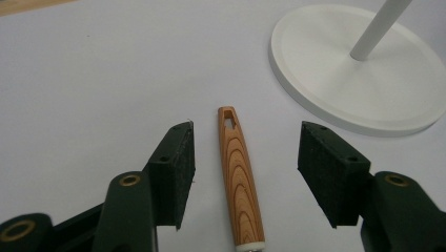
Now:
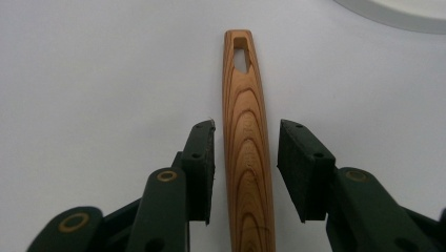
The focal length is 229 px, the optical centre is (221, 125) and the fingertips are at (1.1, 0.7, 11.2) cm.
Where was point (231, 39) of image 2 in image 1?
[222, 111]
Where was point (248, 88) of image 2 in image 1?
[235, 137]
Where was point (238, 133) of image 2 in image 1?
[231, 163]
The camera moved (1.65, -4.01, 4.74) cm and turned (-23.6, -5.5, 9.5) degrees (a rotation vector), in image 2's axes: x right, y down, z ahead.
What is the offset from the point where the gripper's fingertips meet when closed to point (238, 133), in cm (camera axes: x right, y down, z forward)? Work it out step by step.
Same point in image 1: (231, 163)
Lens distortion: small
With the camera's turn undone = (231, 163) rotated by (23.6, 5.5, -9.5) degrees = (252, 63)
Shift in y = 63 - 133 = -70 px
Pixels from centre = 63 - 125 = -62 px
Depth = (focal length * move down - pixels from centre * move ahead) / shift = (229 * (-4.01) - (-62) * 4.74) / (-70) = (-918.29 - (-293.88)) / (-70) = -624.41 / (-70) = 8.9 cm
Right of the camera = (x - centre x) * depth / focal length = (238 - 221) * 8.9 / 229 = 0.7 cm
Down from the camera = (y - centre y) * depth / focal length = (133 - 125) * 8.9 / 229 = 0.3 cm
Offset = (right, down, depth) - fingertips = (0.7, 0.3, 8.9) - (1.1, 0.7, 11.2) = (-0.4, -0.4, -2.3) cm
Between the fingers? maybe
